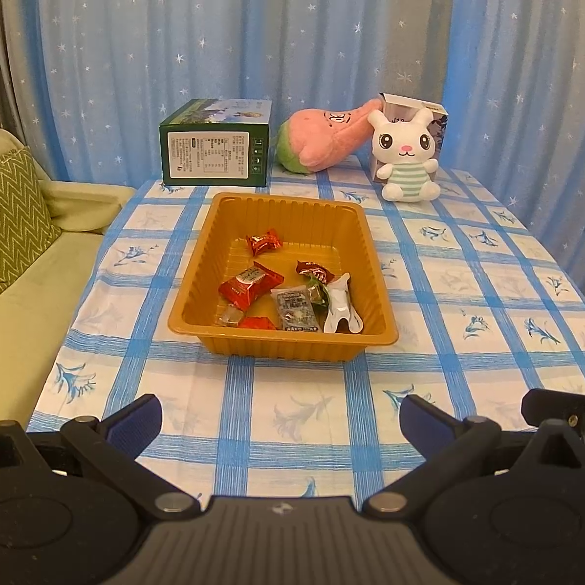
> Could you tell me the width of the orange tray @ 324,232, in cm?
21.3 centimeters
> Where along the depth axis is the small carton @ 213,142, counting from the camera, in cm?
60.6 centimeters
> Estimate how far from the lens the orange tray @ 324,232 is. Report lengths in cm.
52.6 centimeters
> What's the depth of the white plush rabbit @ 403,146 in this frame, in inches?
23.5 inches
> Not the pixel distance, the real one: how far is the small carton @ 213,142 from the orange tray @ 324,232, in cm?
27.9 centimeters
